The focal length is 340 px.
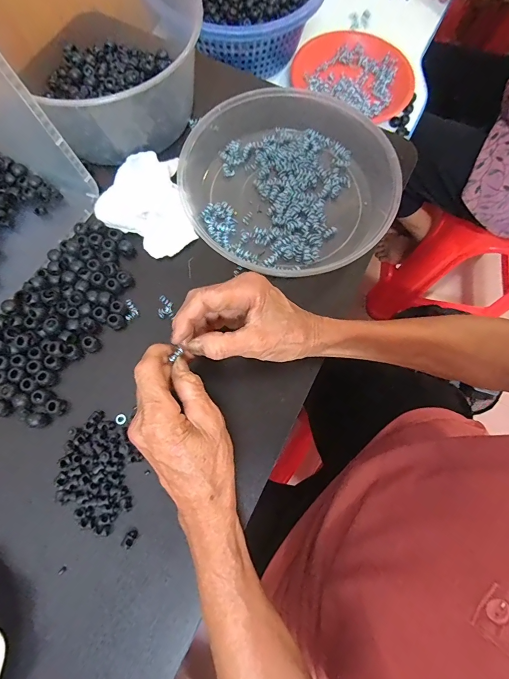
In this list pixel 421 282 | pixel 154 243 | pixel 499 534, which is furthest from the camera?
pixel 421 282

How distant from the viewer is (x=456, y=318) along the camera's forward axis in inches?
12.71

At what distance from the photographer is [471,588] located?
213 millimetres

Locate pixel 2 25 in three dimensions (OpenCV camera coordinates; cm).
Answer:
(-29.9, -37.2, 40.8)

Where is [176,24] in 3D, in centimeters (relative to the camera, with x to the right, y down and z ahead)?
(-10.7, -43.4, 47.3)

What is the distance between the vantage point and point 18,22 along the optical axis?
416mm

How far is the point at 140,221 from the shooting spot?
365 mm

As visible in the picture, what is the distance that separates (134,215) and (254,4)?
0.41 metres

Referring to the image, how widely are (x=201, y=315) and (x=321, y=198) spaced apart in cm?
21.4

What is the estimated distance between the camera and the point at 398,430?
45.1cm

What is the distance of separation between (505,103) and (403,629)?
0.80 metres

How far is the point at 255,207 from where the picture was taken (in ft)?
1.27

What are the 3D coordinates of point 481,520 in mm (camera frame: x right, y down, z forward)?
(164, 130, 248)

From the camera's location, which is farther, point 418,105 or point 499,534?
point 418,105

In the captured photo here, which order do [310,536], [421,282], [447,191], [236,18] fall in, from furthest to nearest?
1. [421,282]
2. [447,191]
3. [236,18]
4. [310,536]

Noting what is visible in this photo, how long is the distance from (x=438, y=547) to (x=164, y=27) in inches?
27.25

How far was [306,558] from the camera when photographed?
39.7 centimetres

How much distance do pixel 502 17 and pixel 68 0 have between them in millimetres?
761

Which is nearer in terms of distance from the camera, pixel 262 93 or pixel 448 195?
pixel 262 93

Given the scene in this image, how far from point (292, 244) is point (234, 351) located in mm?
158

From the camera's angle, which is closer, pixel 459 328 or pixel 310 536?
pixel 459 328

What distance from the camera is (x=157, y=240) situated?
36.6 cm

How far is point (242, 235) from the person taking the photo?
0.37 metres
